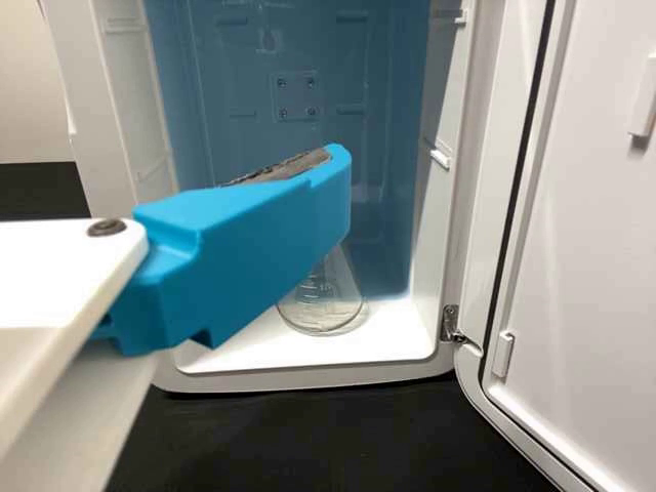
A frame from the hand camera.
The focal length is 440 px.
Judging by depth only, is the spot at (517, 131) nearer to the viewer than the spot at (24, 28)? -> Yes
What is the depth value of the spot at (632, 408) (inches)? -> 9.1 inches
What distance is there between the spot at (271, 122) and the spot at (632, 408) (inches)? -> 14.5 inches
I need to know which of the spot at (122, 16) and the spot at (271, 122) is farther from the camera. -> The spot at (271, 122)
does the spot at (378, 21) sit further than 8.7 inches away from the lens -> Yes
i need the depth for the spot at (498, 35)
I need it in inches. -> 10.0 inches
